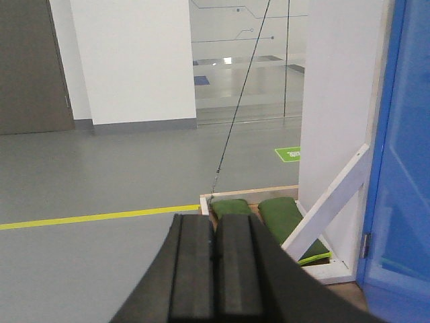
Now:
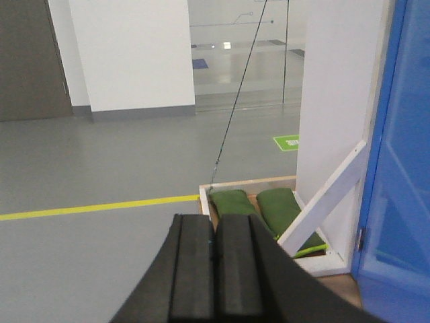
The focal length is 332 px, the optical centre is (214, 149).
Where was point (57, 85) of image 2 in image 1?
[59, 99]
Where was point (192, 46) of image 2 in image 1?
[194, 61]
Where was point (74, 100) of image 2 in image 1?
[76, 113]
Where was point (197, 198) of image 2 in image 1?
[198, 208]
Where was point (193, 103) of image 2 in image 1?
[195, 116]
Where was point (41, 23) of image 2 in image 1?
[46, 38]
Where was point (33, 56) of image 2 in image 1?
[37, 70]
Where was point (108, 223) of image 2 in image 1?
[108, 233]
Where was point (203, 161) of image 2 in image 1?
[205, 173]
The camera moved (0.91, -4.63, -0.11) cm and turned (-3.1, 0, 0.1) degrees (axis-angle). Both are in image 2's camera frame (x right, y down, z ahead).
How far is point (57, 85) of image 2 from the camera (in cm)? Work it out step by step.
In image 1: (59, 99)
Lens distortion: small
Corrected for the turn = (59, 99) rotated by (3.1, 0, -0.1) degrees = (57, 81)
Shift in y = 81 - 85 = -4 px, too small to triangulate
Depth ~ 322.7 cm
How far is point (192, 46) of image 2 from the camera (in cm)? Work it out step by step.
In image 1: (194, 61)
Lens distortion: small
Corrected for the turn = (194, 61) rotated by (3.1, 0, -0.1) degrees = (194, 42)
Shift in y = 42 - 46 = -4 px, too small to triangulate
Depth ~ 299.2 cm
